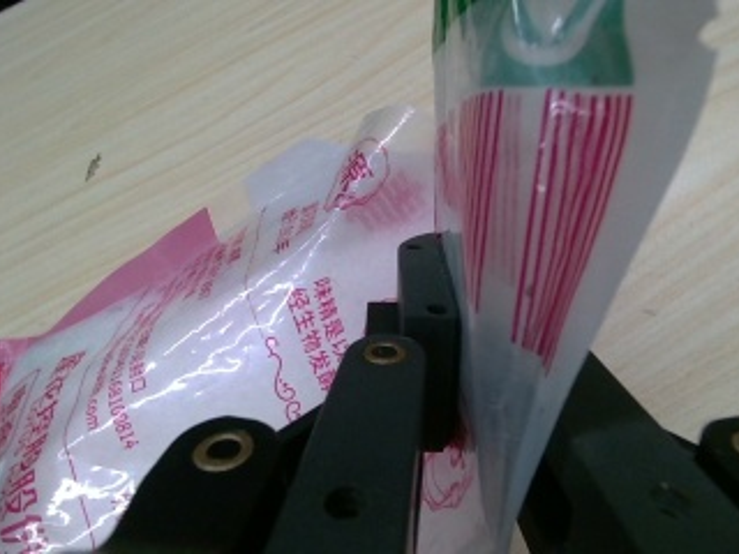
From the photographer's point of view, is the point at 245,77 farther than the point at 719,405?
Yes

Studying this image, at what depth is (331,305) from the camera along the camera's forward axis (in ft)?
0.45

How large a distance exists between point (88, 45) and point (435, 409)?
0.32m

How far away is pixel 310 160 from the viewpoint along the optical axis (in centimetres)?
19.4

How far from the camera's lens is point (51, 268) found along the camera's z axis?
0.685 ft

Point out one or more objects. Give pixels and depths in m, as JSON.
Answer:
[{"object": "bag", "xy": [204, 335], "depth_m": 0.146}]

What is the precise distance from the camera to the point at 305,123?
20.7cm

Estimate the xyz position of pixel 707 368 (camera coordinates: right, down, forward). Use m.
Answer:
(0.083, 0.023, 0.117)

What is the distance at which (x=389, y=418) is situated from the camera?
6.3 centimetres

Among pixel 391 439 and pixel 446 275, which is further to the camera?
pixel 446 275

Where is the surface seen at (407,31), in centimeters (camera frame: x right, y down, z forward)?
(1.7, -10.8, 21.8)

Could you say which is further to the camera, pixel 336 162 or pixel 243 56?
pixel 243 56

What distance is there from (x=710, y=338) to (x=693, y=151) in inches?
2.44

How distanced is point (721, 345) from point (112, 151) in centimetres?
24.9

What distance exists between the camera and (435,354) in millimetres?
82

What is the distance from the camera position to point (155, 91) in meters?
0.25

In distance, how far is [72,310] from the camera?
19.3 cm
